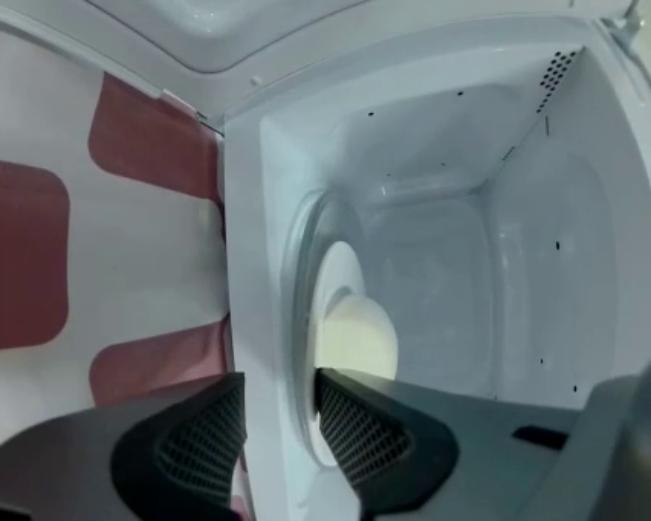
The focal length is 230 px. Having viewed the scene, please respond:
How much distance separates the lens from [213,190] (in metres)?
0.132

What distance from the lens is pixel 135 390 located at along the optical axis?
0.239 feet

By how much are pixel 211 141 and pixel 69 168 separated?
0.313ft

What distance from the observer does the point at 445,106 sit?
5.27 inches

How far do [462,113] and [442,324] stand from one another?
258 millimetres

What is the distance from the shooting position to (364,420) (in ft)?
0.224

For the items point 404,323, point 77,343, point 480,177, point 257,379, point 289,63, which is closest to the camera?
point 77,343

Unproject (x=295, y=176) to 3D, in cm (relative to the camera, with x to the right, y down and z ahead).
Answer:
(-1.8, -5.4, 14.0)

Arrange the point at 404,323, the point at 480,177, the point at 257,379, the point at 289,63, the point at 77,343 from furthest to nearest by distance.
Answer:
the point at 404,323
the point at 480,177
the point at 257,379
the point at 289,63
the point at 77,343

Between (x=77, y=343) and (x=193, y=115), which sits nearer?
(x=77, y=343)

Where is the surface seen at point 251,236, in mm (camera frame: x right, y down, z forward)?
(-37, -12, 111)

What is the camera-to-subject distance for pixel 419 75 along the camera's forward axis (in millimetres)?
91

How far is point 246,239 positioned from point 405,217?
269mm

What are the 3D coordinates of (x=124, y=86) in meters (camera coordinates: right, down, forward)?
(-0.098, -0.091, 0.071)

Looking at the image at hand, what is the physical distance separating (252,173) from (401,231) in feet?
0.863

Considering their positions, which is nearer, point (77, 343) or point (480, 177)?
point (77, 343)

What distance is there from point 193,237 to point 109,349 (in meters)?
0.073

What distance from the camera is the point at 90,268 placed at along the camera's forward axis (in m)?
0.062

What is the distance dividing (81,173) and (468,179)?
1.144 ft

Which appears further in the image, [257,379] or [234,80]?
[257,379]

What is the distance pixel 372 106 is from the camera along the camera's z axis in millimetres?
113

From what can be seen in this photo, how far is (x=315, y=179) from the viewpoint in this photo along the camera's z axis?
0.168 metres

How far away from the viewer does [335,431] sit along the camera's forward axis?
0.088m
